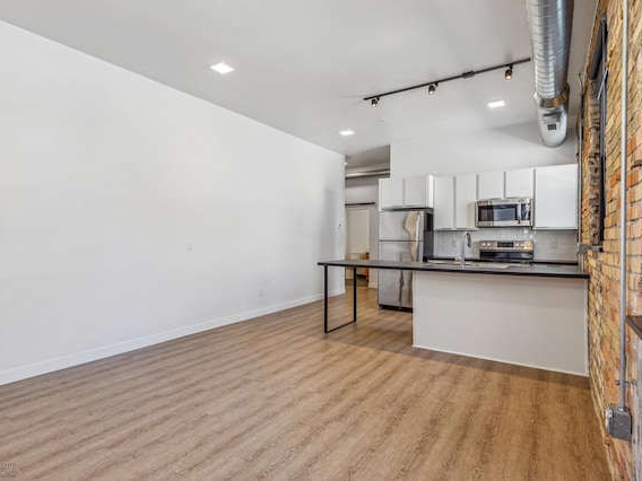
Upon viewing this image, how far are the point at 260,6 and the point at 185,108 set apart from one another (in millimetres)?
2056

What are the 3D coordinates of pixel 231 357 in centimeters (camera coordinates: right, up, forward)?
(-89, -116, 362)

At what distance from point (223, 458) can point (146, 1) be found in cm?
312

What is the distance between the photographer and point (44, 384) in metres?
2.91

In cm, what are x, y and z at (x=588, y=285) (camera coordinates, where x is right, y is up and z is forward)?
(228, -38, 319)

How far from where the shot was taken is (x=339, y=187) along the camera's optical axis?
757 centimetres

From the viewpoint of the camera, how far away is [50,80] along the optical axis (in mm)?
3191

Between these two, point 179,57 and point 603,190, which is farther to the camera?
point 179,57

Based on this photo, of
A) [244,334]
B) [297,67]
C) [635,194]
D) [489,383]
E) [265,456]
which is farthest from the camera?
[244,334]

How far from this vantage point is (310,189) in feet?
21.9

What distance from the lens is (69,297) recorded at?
10.8 feet

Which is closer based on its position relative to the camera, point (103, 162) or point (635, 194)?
point (635, 194)

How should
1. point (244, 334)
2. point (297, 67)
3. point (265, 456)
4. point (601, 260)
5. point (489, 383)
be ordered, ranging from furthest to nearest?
point (244, 334)
point (297, 67)
point (489, 383)
point (601, 260)
point (265, 456)

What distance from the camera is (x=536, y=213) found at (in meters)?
5.17

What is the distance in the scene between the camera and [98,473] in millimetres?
1829

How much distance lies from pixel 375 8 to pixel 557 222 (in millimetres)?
3916

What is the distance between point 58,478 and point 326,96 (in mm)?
4191

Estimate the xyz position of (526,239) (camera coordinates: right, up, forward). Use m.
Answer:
(3.04, 0.01, 5.53)

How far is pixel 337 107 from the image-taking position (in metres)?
4.84

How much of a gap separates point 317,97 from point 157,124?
6.19 feet

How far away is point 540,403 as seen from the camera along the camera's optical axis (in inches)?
106

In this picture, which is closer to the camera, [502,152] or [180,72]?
[180,72]

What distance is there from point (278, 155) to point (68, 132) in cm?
310
